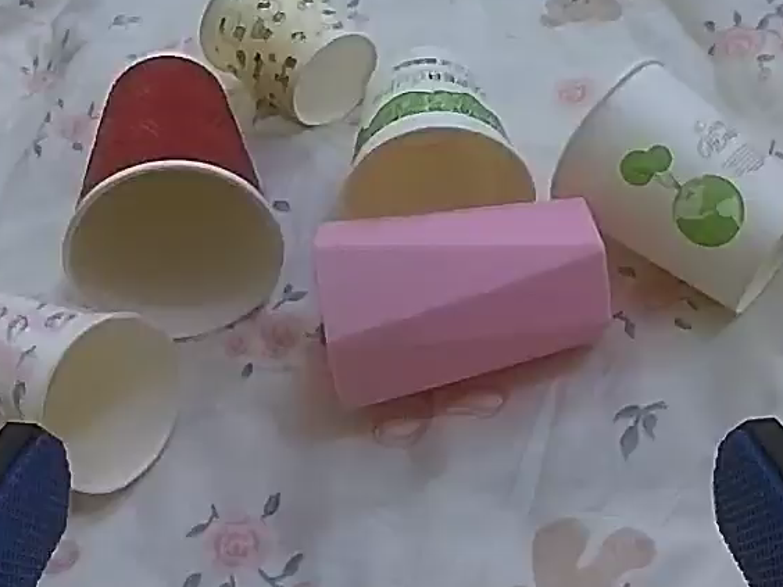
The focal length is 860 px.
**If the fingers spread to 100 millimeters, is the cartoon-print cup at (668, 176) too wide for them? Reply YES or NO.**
NO.

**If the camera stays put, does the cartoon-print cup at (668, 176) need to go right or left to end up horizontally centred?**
left

